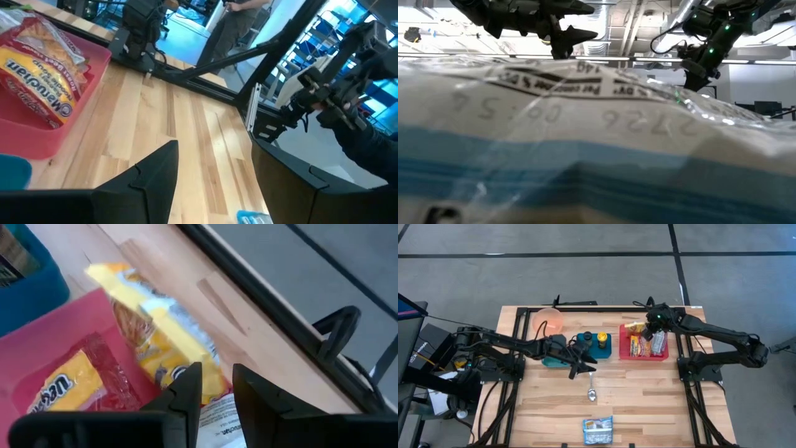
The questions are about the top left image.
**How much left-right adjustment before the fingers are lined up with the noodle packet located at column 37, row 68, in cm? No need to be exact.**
23 centimeters left

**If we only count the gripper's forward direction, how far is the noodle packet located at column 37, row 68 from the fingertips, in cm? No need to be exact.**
about 18 centimeters

